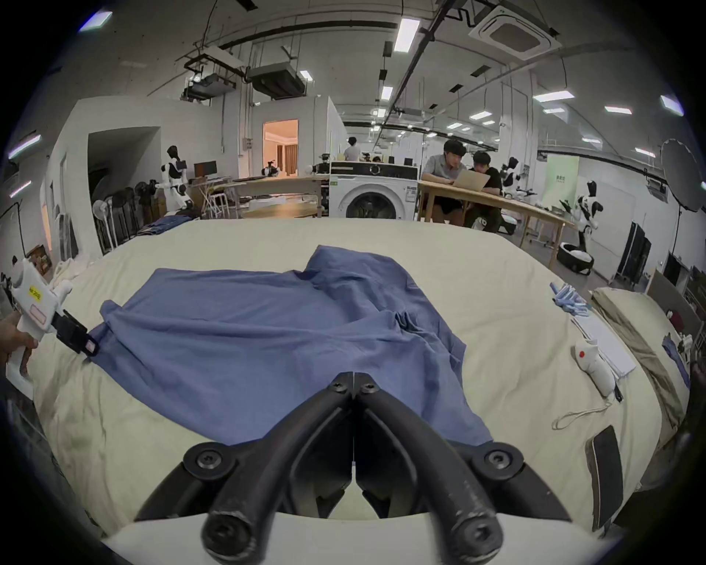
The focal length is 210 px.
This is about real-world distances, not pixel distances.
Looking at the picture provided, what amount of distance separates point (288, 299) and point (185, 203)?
3823 mm

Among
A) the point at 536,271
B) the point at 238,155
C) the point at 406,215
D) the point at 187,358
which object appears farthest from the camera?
the point at 238,155

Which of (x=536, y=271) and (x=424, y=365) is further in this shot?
(x=536, y=271)

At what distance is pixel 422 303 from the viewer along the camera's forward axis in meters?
0.33

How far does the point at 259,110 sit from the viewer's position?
169.64 inches

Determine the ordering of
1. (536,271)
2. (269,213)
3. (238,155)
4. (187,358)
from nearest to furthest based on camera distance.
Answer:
(187,358) → (536,271) → (269,213) → (238,155)

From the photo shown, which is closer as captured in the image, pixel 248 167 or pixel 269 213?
pixel 269 213

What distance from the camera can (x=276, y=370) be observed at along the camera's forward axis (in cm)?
21.9

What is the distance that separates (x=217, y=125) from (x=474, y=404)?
7.00 m

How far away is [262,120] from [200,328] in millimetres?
6837

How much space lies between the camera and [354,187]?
49.35 inches

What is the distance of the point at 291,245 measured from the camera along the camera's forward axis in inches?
22.59

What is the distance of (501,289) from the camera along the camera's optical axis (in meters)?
0.41

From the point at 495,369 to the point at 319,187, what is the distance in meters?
1.55

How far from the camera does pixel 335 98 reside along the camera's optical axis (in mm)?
5616

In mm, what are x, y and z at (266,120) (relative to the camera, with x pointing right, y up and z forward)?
(-2524, 4694, 4530)

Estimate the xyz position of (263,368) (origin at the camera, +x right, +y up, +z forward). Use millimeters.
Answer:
(-106, -101, 219)

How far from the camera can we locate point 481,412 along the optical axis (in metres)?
0.18

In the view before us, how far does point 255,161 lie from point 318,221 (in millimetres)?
6083

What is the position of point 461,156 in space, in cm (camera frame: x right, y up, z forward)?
(105.5, 122.4, 161.4)

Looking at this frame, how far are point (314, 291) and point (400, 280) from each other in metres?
0.15

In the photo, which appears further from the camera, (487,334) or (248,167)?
(248,167)

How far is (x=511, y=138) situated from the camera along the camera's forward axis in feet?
12.50
